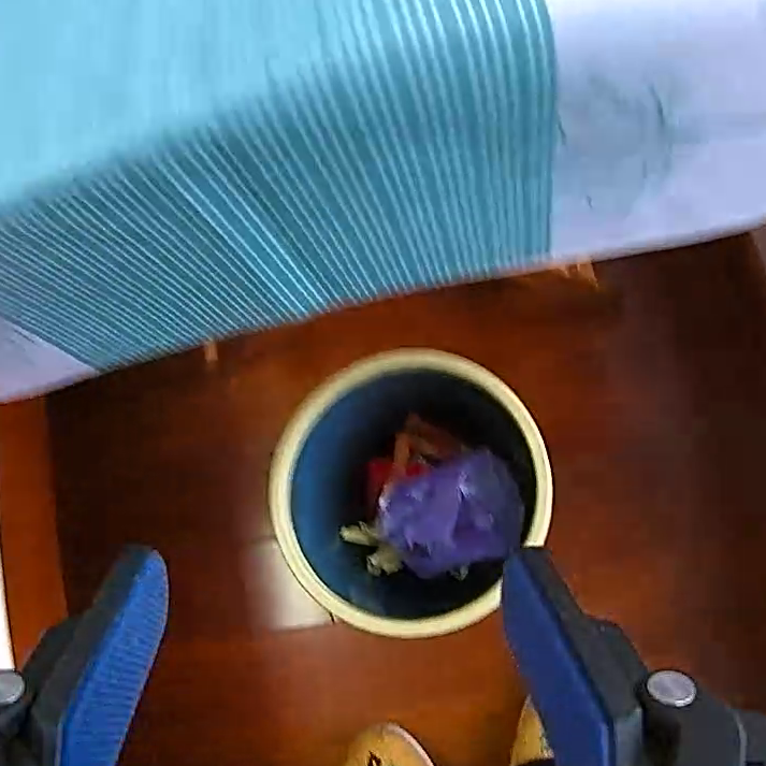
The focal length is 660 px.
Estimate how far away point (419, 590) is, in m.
0.642
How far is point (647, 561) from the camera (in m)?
0.684
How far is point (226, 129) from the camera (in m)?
0.169
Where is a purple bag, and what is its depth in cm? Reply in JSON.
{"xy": [452, 516], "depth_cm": 57.3}
